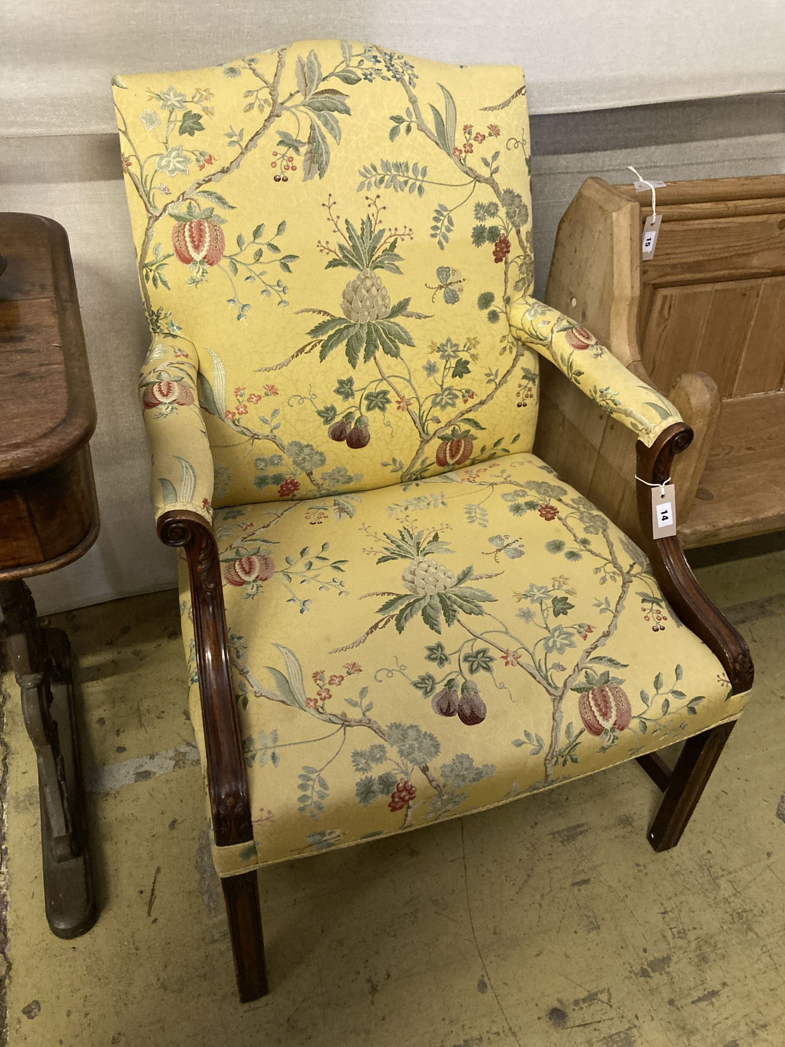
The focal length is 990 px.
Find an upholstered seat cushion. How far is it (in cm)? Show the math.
Pixel: (442, 655)
Edges: (190, 692), (676, 621)
Span in pixels = sqrt((676 - 190)^2 + (692 - 621)^2) = 491 px
Real span ≈ 58.2 cm
Distance = focal length * real span / span in pixels = 990 * 58.2 / 491 = 117.3 cm
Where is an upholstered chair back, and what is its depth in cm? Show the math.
Pixel: (334, 261)
Edges: (271, 53), (403, 481)
Span in pixels = sqrt((403 - 271)^2 + (481 - 53)^2) = 448 px
Real span ≈ 59.3 cm
Distance = focal length * real span / span in pixels = 990 * 59.3 / 448 = 131.0 cm
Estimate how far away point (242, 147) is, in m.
1.249
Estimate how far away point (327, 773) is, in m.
1.060
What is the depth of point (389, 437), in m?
1.393
